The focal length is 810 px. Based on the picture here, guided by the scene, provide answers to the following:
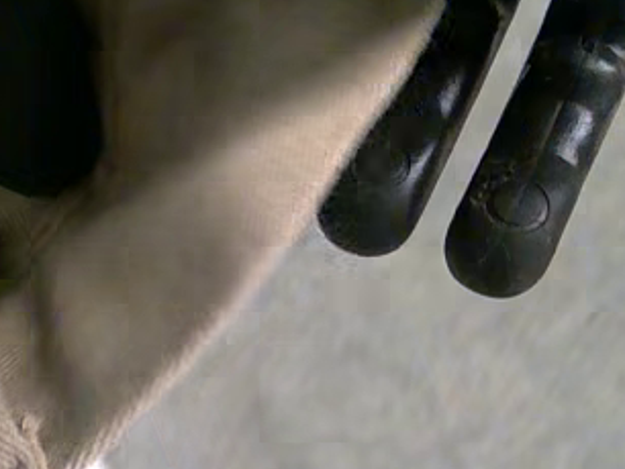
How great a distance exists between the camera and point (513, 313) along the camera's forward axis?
0.657m

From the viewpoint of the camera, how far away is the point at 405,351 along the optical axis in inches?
26.38

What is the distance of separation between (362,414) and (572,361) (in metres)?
0.173

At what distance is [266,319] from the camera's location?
0.690 meters

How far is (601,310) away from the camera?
2.121ft

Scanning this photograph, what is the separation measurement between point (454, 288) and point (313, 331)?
4.80 inches

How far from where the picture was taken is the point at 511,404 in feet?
2.151

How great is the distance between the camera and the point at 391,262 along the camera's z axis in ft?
2.210

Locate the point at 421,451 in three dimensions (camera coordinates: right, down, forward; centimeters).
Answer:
(9.0, 18.0, 66.6)

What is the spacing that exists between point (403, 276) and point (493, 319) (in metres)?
0.079

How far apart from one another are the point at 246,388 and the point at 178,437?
0.077 metres

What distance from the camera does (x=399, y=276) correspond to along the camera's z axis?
0.673 meters

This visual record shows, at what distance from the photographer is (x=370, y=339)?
0.675 meters

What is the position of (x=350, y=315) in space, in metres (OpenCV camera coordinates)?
(0.031, 0.068, 0.679)

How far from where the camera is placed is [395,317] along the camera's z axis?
0.672 m

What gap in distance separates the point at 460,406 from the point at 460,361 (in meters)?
0.037

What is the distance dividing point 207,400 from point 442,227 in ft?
0.821

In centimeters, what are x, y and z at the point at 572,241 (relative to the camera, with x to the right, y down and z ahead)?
(20.4, 0.6, 65.2)
